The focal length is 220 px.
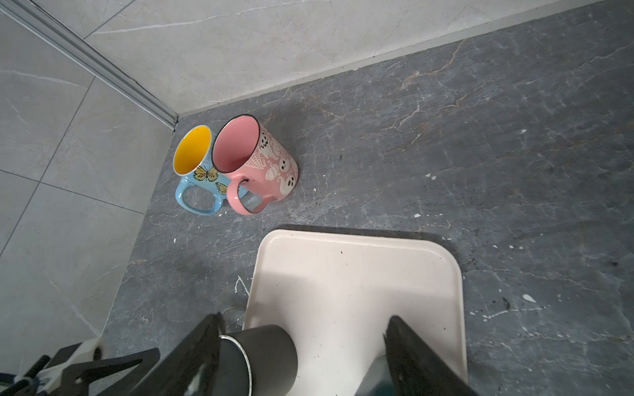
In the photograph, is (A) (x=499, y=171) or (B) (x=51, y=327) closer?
(A) (x=499, y=171)

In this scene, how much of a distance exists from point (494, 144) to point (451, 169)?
2.11 inches

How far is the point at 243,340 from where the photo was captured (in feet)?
0.785

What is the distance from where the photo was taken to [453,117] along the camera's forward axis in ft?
1.001

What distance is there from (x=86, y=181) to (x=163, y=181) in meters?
0.160

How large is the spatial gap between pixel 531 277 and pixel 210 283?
17.16 inches

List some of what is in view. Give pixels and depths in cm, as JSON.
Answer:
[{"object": "black mug", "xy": [264, 346], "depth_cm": 25.2}]

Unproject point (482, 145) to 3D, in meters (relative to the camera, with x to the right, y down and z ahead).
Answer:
(0.225, -0.062, 0.278)

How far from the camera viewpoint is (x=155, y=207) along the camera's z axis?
1.818 ft

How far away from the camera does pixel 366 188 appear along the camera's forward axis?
327 millimetres

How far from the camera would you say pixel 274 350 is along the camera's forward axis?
259mm

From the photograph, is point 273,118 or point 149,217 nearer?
point 273,118

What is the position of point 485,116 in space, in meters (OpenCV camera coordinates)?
(0.237, -0.099, 0.288)

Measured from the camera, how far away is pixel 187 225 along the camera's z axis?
47.8cm

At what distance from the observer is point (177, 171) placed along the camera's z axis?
0.355 m

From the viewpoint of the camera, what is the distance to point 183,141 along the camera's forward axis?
14.85 inches

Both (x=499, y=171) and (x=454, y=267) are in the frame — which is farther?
(x=499, y=171)

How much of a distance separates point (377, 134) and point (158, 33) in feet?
1.574
